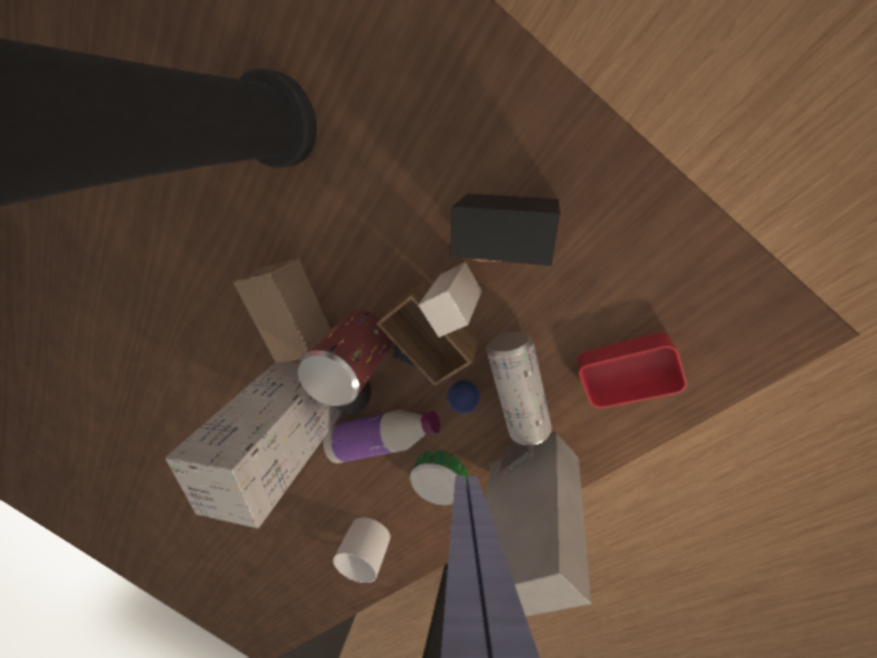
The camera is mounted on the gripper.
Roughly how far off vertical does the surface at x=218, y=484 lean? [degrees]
about 90°
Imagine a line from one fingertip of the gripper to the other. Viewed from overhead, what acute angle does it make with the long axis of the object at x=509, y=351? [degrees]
about 72°
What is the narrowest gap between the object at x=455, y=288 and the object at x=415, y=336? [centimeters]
about 1 centimetre
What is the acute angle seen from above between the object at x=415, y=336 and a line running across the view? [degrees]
about 48°
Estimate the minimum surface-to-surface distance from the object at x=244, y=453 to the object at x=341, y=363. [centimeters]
about 5 centimetres
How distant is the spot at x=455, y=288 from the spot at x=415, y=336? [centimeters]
about 12 centimetres
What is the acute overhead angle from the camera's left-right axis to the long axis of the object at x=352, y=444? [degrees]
about 27°
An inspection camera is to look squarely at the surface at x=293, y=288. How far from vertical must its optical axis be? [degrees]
about 90°
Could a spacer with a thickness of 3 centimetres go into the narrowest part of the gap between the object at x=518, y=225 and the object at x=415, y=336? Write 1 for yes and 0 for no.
1
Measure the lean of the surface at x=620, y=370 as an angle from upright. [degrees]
about 90°
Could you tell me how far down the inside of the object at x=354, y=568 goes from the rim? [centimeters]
about 7 centimetres
